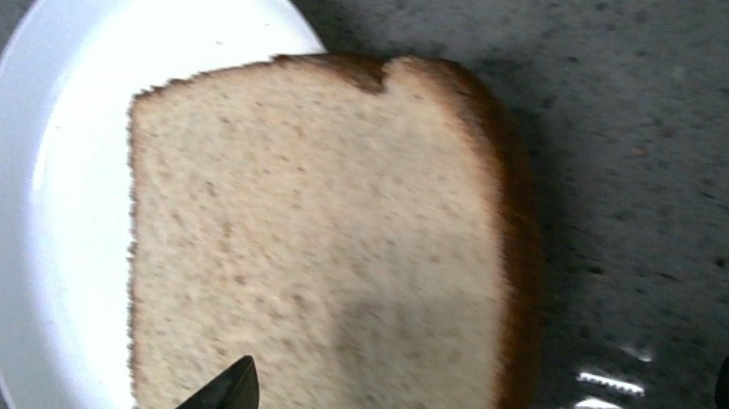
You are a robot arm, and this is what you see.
> Is the bread at pixel (317, 270) left or right of the gripper, and by how much, in cm? Round it. Reply in plain English.
The TCP must translate sideways to align with the bread at pixel (317, 270), by 3 cm left.
> How much more must the gripper move forward for its fingers to be level with the bread at pixel (317, 270), in cm? Round it. Reply in plain English.
Ignoring sideways offset, the bread at pixel (317, 270) is ahead of the fingertips along the tool axis by 3 cm.
